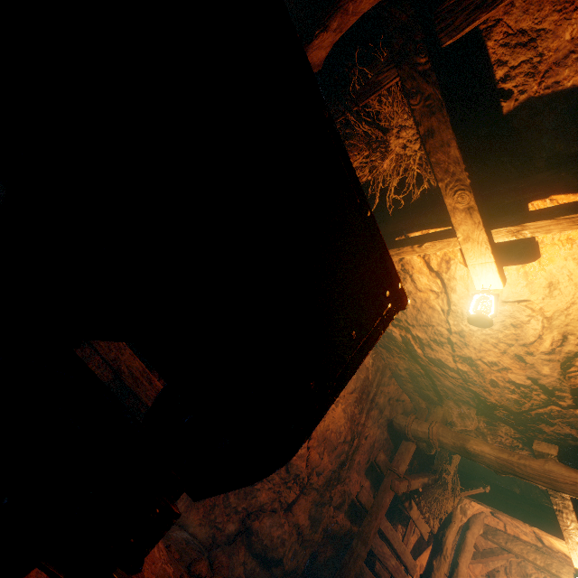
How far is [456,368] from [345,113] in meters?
4.23

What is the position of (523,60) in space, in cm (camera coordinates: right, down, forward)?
(201, -196, 248)

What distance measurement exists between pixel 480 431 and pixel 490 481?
165 cm

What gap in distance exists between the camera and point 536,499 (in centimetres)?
555

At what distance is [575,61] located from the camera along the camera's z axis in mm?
2277

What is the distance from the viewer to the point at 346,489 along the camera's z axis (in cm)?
537

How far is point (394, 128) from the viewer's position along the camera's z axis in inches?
132

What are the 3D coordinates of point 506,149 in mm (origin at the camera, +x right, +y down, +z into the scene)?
(2178, -1399, 2898)

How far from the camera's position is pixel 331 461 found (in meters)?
5.17

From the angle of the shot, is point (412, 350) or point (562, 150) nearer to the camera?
point (562, 150)

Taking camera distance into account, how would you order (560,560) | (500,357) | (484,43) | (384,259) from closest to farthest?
1. (384,259)
2. (484,43)
3. (500,357)
4. (560,560)

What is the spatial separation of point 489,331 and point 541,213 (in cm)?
191

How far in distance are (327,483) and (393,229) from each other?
14.7ft

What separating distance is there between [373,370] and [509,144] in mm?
4556

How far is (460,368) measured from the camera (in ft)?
15.6

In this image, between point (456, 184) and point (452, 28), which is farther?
point (456, 184)

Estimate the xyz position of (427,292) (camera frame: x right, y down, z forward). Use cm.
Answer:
(215, 5, 448)

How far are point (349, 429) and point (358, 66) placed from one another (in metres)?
5.64

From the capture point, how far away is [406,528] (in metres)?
5.92

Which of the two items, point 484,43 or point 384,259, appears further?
point 484,43

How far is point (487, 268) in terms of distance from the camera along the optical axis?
319 centimetres

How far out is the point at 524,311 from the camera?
12.0 ft

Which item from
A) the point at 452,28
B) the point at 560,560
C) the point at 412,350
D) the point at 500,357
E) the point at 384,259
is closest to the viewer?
the point at 384,259
